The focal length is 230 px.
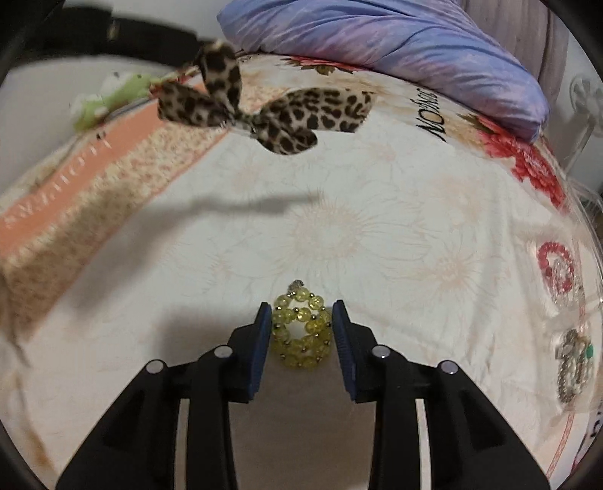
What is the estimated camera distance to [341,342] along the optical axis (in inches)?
3.69

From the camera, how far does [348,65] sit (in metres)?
0.383

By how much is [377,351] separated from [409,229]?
109mm

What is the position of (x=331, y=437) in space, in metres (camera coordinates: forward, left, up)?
(0.090, -0.015, -0.095)

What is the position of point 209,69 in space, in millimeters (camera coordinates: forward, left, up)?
(73, 41, 81)

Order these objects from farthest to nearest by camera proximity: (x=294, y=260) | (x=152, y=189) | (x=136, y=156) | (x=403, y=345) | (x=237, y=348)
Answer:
(x=136, y=156) → (x=152, y=189) → (x=294, y=260) → (x=403, y=345) → (x=237, y=348)

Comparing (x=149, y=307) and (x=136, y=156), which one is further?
(x=136, y=156)

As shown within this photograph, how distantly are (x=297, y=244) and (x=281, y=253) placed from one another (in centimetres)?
1.3

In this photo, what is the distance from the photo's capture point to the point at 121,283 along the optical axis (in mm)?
132

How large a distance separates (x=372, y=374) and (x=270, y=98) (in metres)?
0.311

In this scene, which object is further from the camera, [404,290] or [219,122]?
[404,290]

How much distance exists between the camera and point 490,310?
0.118 metres

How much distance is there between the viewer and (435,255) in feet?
0.474

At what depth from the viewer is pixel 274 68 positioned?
357 mm

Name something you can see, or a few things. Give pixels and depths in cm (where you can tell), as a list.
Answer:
- yellow bead bracelet [302,332]
- leopard-print hair bow [264,109]
- pale floral bedspread [377,234]: 15.6 cm

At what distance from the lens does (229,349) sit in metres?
0.077

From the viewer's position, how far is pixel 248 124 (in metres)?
0.102

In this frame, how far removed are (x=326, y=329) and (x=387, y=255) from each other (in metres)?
0.066
